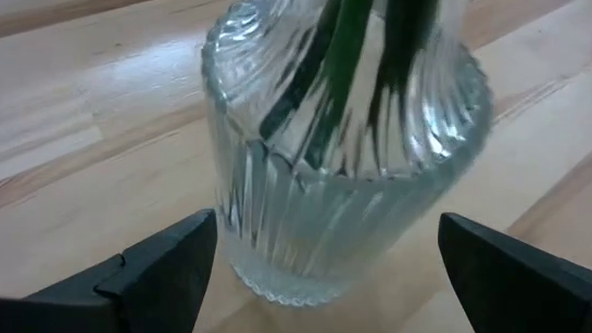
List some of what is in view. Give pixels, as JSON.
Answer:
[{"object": "ribbed glass vase", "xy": [330, 177]}]

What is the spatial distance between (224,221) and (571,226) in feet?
0.527

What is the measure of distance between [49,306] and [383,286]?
0.116 metres

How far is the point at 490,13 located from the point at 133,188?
267 mm

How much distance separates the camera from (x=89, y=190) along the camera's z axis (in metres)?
0.141

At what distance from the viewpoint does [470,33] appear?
0.238 metres

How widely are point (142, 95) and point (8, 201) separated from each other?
0.070m

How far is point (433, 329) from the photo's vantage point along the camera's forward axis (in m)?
0.129

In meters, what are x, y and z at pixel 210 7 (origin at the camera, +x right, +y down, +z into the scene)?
(-0.052, -0.097, 0.214)

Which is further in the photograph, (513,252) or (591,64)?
(591,64)

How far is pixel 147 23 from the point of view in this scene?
199 mm

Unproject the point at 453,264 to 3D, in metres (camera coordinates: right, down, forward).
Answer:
(0.044, 0.028, 0.098)

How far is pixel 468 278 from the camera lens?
91 mm

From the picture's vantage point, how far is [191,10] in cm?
21.1

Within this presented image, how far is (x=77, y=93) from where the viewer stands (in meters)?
0.166

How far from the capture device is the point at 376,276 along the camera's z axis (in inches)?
5.42

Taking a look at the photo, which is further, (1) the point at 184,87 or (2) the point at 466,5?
(2) the point at 466,5
